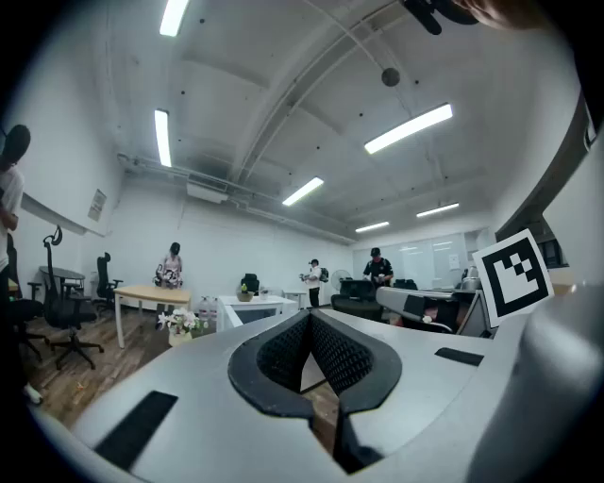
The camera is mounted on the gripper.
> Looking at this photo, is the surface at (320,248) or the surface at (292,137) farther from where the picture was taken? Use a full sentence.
Of the surface at (320,248) and the surface at (292,137), the more remote from the camera is the surface at (320,248).
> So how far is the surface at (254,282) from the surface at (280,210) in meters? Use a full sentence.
The distance separating the surface at (254,282) and the surface at (280,210) is roughly 2.41 m.
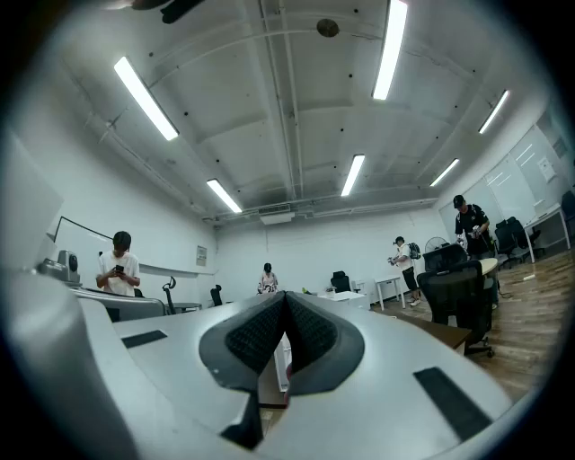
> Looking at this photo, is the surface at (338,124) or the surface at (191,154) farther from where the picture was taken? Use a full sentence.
Of the surface at (338,124) and the surface at (191,154), the more remote from the camera is the surface at (338,124).
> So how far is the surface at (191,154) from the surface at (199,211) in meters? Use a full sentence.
The distance separating the surface at (191,154) and the surface at (199,211) is roughly 2.09 m.
